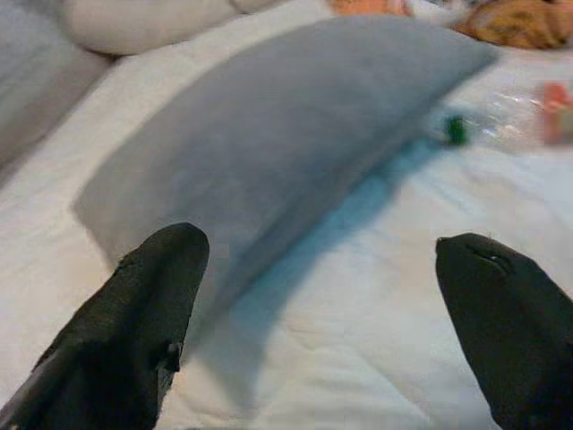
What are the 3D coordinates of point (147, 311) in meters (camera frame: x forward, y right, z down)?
(0.064, -0.025, 0.017)

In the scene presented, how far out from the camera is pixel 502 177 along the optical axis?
333 millimetres

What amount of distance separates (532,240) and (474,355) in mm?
250

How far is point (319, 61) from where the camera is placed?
0.985ft

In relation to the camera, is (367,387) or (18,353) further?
(18,353)

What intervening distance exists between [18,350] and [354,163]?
1.144ft

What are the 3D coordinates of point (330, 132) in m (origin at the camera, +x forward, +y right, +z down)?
(0.257, 0.030, -0.057)

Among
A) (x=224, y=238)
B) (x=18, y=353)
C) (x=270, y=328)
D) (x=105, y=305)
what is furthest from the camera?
(x=18, y=353)

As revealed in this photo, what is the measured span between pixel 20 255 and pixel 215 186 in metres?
0.36

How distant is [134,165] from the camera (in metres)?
0.25

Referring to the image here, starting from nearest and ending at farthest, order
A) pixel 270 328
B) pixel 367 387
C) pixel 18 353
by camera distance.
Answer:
pixel 367 387 < pixel 270 328 < pixel 18 353

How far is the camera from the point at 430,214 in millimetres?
328

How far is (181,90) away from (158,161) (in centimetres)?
10.2

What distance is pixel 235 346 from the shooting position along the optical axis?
288mm

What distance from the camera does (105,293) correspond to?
0.06 meters

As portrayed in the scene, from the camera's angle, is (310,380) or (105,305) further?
(310,380)

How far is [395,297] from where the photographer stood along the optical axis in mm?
282

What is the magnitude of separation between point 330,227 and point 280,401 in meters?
0.15

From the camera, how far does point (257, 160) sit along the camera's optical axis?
0.24m

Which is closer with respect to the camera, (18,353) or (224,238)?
(224,238)

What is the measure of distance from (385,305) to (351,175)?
0.342 ft

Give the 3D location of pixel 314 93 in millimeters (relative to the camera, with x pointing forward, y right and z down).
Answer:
(271, 20, -89)

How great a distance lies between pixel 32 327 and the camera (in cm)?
35.2
